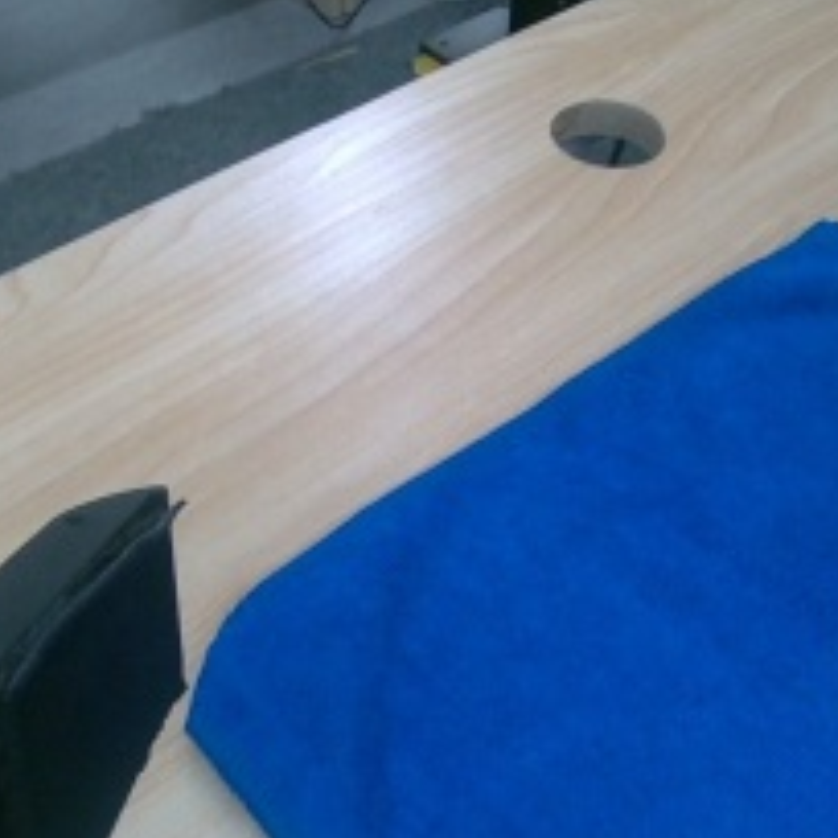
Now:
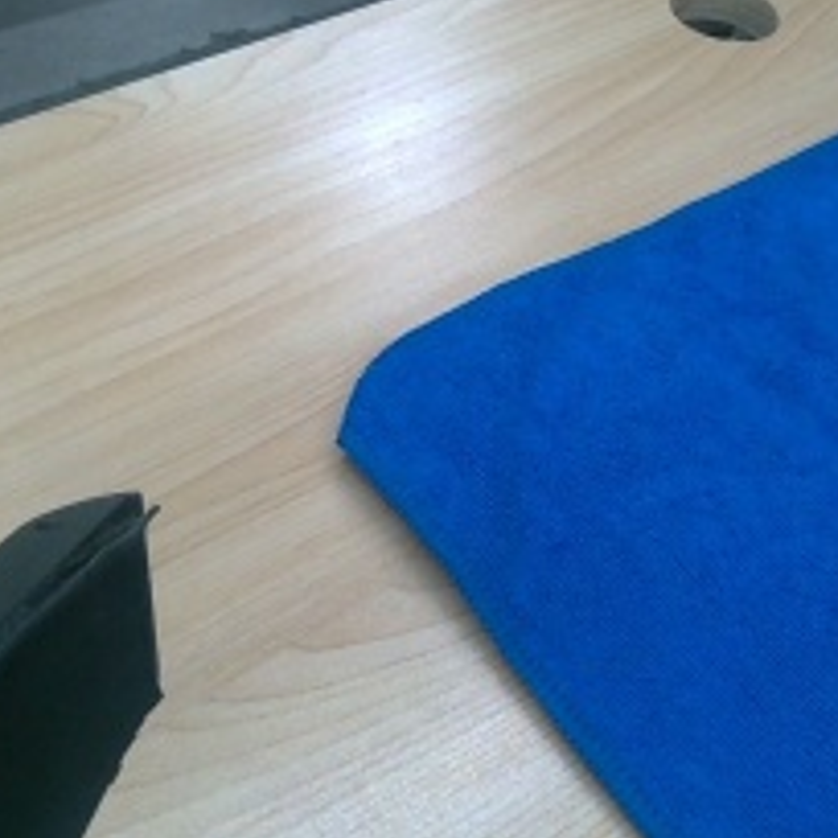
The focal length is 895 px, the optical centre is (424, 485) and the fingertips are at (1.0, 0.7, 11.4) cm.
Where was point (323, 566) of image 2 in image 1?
out of view
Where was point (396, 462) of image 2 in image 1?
[248, 750]
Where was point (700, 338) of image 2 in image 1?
[584, 545]
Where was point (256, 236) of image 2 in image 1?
[109, 463]
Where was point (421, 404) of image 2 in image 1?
[277, 670]
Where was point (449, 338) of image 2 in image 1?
[309, 582]
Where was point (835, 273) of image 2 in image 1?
[729, 444]
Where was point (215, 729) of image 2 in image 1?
out of view
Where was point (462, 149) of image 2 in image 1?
[330, 331]
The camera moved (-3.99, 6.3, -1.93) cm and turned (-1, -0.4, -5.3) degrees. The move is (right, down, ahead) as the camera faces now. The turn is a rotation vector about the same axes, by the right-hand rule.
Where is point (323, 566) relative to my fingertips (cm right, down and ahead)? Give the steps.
Match in image 1: out of view, so can't triangulate
Estimated depth ≈ 23.3 cm
Right of the camera = (x − centre x) × depth / focal length = (323 − 424) × 23.3 / 895 = -2.6 cm
Down from the camera = (y − centre y) × depth / focal length = (566 − 485) × 23.3 / 895 = 2.1 cm
From the fingertips = (right, down, depth) − fingertips = (-2.6, 2.1, 23.3) − (1.0, 0.7, 11.4) = (-3.6, 1.4, 11.9) cm
Is that point where the fingertips would close? no
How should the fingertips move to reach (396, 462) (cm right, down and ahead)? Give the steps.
Match in image 1: (248, 750)
Lens distortion: small
Corrected for the turn = (248, 750) rotated by (1, 0.4, 5.3) degrees = (232, 716)
Disparity in y = 716 − 462 = 254 px
Pixels from centre = 716 − 485 = 231 px
Depth = (focal length × move down − pixels from centre × move ahead) / disparity = (895 × 6.3 − 231 × (-1.93)) / 254 = (5638.5 − (-445.83)) / 254 = 6084.33 / 254 = 24.0 cm
Right of the camera = (x − centre x) × depth / focal length = (396 − 424) × 24.0 / 895 = -0.8 cm
Down from the camera = (y − centre y) × depth / focal length = (462 − 485) × 24.0 / 895 = -0.6 cm
From the fingertips = (right, down, depth) − fingertips = (-0.8, -0.6, 24.0) − (1.0, 0.7, 11.4) = (-1.8, -1.3, 12.6) cm
Is that point where the fingertips would close? no
